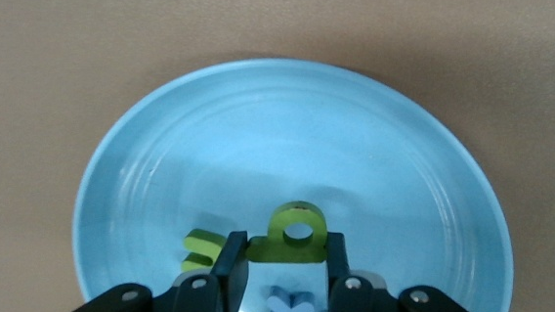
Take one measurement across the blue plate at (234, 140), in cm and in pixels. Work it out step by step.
Actual span ≈ 17.5 cm
Edges: (86, 171), (497, 203)
Apparent span = √((497 − 86)² + (203 − 171)²) = 412 px
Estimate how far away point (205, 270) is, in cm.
13.4
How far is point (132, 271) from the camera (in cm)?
19.9
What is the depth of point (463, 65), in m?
0.165
